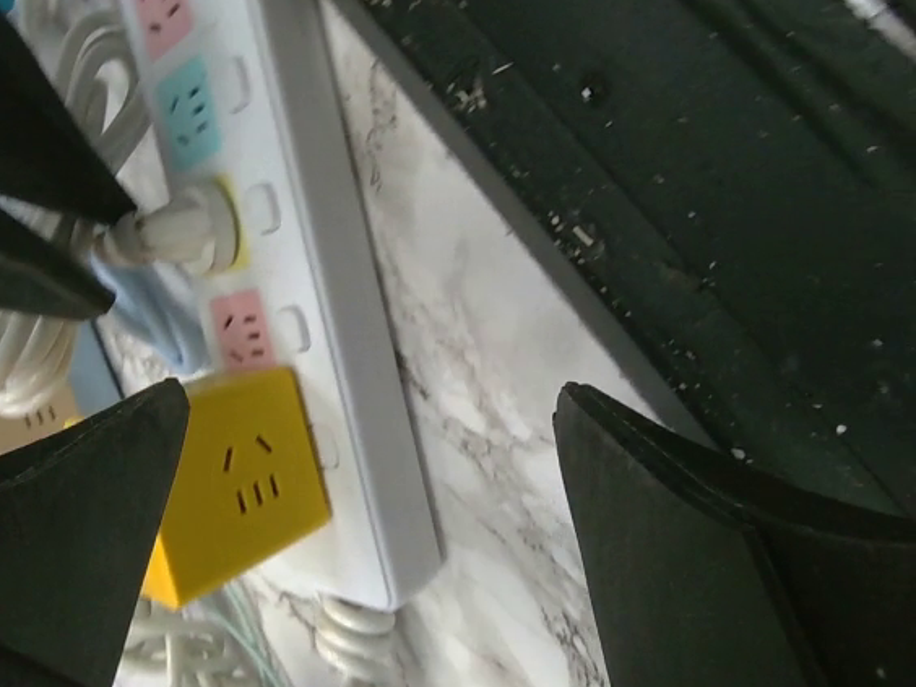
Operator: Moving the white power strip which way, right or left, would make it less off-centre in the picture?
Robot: right
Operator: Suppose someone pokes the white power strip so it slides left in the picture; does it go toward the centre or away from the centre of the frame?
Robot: away from the centre
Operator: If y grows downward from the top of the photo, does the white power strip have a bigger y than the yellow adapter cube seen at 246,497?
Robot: no
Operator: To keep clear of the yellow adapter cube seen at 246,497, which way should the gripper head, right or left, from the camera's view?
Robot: right
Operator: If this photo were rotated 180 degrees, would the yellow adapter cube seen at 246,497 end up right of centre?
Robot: yes
